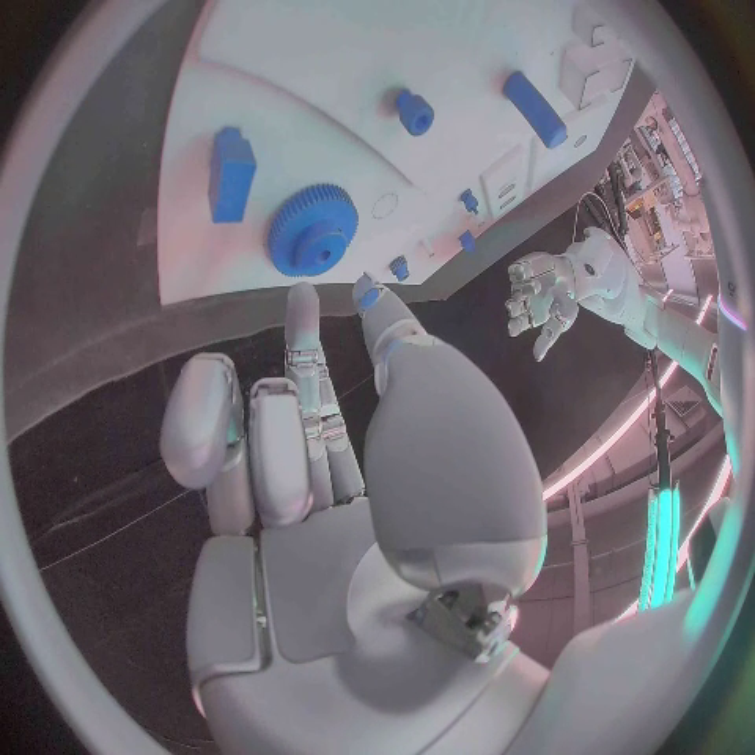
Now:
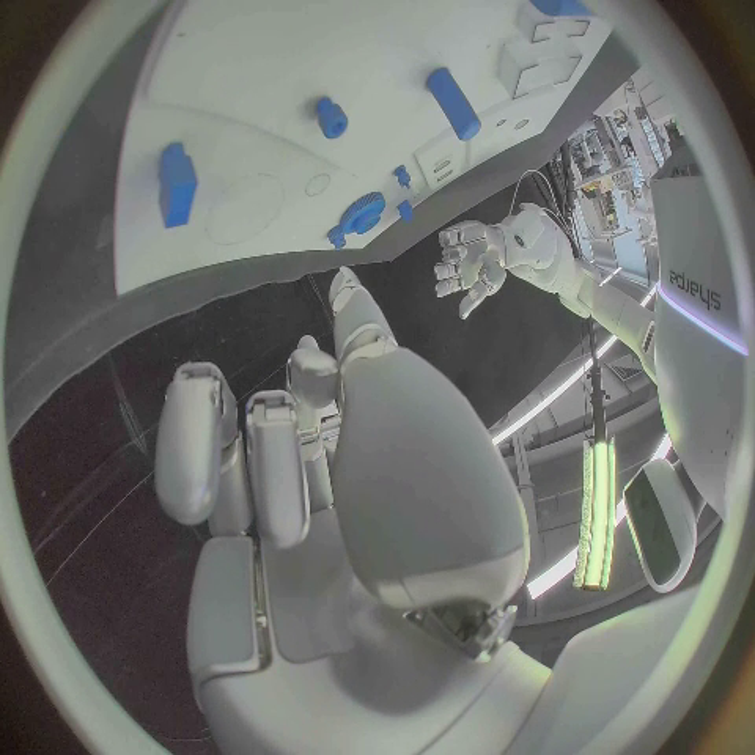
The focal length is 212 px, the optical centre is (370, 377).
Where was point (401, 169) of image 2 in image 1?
[468, 193]
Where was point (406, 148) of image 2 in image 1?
[476, 168]
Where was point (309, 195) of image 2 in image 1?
[375, 217]
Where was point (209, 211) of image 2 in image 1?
[268, 222]
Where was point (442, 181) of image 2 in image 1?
[505, 208]
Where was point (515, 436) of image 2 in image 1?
[570, 487]
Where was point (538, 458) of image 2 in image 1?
[594, 510]
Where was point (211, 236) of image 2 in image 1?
[269, 253]
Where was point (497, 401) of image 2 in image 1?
[556, 450]
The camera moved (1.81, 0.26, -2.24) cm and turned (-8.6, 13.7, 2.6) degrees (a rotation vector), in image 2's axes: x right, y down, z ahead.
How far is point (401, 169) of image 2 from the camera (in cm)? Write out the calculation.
Same point in image 1: (468, 193)
Lens distortion: too large to triangulate
Depth by eye ≈ 18.4 cm
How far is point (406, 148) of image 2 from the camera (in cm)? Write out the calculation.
Same point in image 1: (476, 168)
Lens distortion: too large to triangulate
Depth by eye ≈ 15.6 cm
